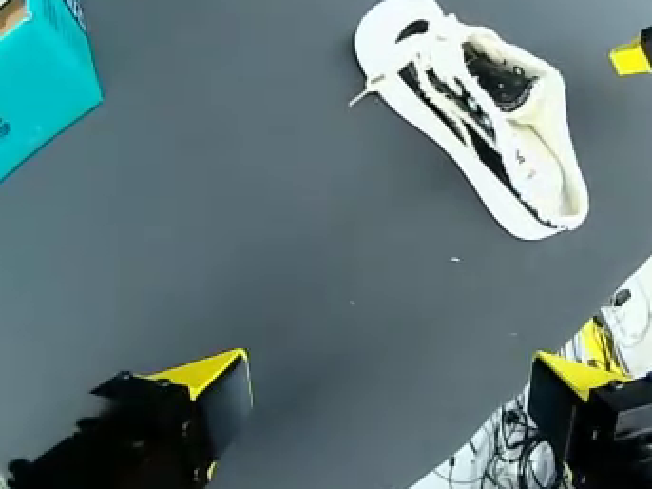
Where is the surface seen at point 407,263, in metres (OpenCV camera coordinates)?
(0.067, 0.016, 0.326)

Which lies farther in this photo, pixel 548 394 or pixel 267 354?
pixel 267 354

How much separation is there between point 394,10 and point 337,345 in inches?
11.19

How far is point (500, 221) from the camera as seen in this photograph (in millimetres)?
326

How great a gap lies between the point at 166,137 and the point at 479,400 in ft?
1.175

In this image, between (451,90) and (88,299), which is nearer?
(451,90)

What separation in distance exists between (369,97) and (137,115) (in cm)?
21.7

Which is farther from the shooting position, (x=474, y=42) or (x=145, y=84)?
(x=145, y=84)

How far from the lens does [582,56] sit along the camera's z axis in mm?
363

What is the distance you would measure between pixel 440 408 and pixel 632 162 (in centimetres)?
34.1

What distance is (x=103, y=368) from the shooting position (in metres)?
0.305

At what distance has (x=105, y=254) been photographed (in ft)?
1.038

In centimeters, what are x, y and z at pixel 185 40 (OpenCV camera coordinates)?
(-14.6, -19.4, 34.3)

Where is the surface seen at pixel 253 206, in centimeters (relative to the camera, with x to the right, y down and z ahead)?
(-6.0, -3.1, 32.7)

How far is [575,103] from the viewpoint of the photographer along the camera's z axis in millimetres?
354

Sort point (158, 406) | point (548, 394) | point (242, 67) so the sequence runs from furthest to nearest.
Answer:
point (242, 67), point (548, 394), point (158, 406)

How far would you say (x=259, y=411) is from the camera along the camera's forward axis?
12.10 inches

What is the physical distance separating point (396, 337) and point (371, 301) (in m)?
0.036

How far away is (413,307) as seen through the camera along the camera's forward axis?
322 mm

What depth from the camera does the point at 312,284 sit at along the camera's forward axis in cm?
32.1

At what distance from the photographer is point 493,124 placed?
0.241 metres

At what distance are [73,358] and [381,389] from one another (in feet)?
0.907

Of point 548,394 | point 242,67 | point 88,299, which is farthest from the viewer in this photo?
point 242,67
